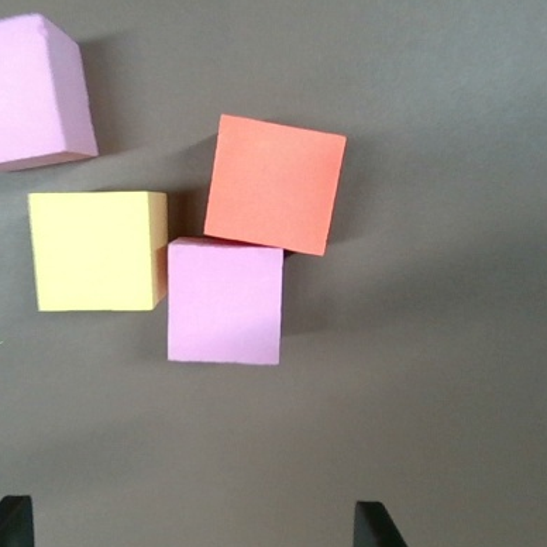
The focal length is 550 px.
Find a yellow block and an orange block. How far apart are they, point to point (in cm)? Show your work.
Yellow block: pixel (100, 258), depth: about 28.1 cm
Orange block: pixel (275, 174), depth: about 27.3 cm
Offset in the image plane: about 9.8 cm
Depth offset = 28.1 - 27.3 = 0.8 cm
Distance = sqrt(offset in the image plane^2 + depth offset^2) = sqrt(9.8^2 + 0.8^2) = 9.8 cm
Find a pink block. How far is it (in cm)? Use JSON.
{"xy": [6, 76], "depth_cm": 26.4}
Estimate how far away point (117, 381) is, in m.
0.361
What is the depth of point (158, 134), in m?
0.326
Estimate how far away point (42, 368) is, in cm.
36.0
